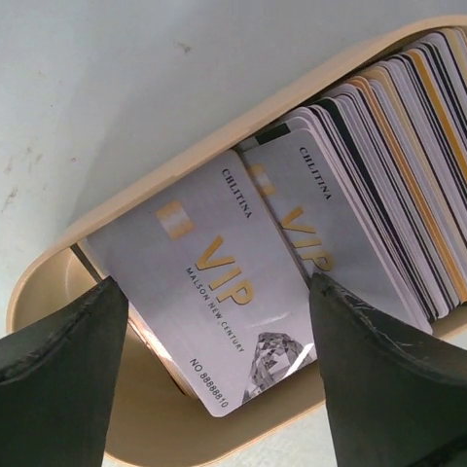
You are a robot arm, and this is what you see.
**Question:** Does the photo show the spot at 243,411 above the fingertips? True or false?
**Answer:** False.

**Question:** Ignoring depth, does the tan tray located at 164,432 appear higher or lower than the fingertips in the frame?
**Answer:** The tan tray located at 164,432 is lower in the frame.

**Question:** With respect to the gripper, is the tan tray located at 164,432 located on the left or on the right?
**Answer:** Left, that's it.

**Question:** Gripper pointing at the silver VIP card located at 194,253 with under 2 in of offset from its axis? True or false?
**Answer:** True.

